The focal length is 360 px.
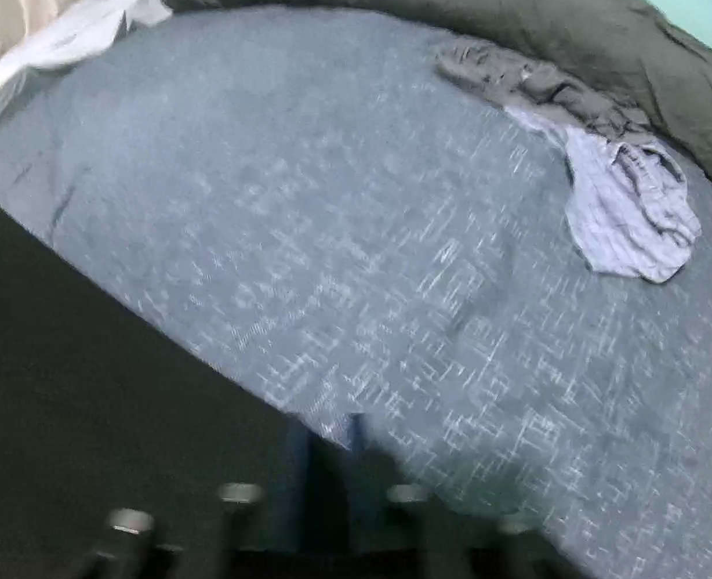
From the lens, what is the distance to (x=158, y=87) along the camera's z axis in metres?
0.384

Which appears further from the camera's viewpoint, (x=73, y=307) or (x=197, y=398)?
(x=73, y=307)

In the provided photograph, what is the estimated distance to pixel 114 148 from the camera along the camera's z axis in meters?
0.305

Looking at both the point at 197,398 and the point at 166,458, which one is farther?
the point at 197,398

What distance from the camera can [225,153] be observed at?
27.3 cm

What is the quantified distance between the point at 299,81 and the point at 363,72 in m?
0.073

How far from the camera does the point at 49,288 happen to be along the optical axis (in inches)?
7.59

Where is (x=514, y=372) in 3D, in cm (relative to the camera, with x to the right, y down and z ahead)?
(8.9, 4.3, 18.0)

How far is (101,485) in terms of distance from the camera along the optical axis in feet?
0.384

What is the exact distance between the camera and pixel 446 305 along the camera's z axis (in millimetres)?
201

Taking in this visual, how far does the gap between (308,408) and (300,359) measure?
0.086 ft

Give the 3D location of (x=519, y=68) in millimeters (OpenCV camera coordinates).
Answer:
(211, -286, 355)

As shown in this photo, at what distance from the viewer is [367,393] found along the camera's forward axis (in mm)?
173

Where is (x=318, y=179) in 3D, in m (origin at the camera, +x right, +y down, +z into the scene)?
(-0.026, -0.080, 0.250)

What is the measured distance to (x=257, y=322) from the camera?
19.2 cm

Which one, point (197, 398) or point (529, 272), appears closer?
point (197, 398)

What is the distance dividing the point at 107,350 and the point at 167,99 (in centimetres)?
34.5

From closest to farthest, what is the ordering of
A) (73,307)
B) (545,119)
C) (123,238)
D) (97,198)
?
(73,307)
(123,238)
(97,198)
(545,119)

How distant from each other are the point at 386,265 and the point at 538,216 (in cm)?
13.0

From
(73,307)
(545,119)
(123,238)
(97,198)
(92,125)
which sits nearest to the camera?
(73,307)

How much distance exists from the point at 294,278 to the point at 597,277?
0.211 meters

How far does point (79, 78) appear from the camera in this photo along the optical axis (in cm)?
49.3

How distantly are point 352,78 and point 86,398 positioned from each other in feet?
1.245
